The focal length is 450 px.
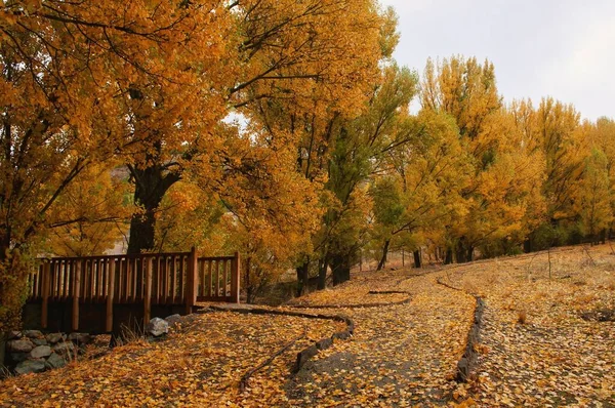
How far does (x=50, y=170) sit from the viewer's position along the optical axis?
24.5 ft

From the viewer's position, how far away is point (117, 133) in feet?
23.2

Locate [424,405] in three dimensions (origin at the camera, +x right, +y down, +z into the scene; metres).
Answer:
(0.99, 1.69, 3.76)

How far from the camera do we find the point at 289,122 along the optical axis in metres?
13.9

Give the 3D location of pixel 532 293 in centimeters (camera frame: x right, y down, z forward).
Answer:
(456, 182, 909)

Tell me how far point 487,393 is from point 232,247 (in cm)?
1143

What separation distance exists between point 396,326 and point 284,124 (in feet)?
27.6

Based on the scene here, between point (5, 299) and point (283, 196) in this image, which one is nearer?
point (5, 299)

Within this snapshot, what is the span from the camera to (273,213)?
389 inches

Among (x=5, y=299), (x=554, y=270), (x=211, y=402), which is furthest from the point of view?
(x=554, y=270)

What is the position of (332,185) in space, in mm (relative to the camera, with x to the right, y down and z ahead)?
(830, -627, 14820)

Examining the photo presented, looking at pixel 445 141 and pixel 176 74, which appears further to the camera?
pixel 445 141

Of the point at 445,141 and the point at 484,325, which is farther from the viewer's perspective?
the point at 445,141

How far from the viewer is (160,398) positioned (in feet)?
14.9

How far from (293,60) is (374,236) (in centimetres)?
798

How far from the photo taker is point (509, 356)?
496cm

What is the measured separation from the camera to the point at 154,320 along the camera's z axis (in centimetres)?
709

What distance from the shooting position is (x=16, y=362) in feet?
33.5

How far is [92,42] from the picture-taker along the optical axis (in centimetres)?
418

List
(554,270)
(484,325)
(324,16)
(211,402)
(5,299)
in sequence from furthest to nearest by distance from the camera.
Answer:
1. (554,270)
2. (324,16)
3. (5,299)
4. (484,325)
5. (211,402)

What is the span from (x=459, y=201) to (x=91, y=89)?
15.8 metres

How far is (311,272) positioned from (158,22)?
15.4 meters

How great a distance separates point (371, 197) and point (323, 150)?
90.7 inches
